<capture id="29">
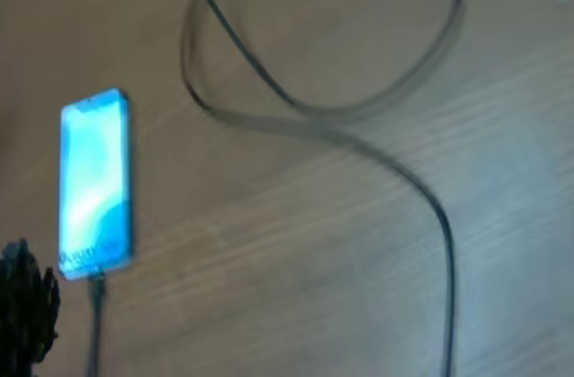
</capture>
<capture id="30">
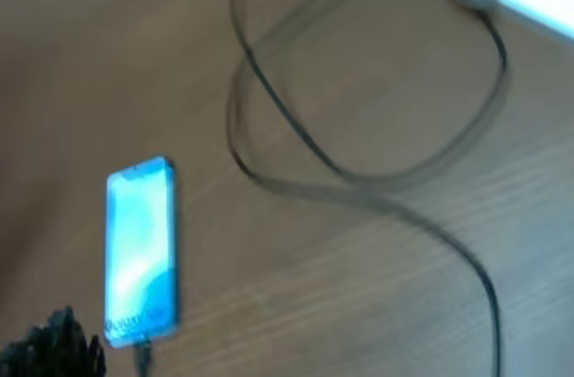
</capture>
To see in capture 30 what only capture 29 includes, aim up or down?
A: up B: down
B

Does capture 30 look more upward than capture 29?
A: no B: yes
B

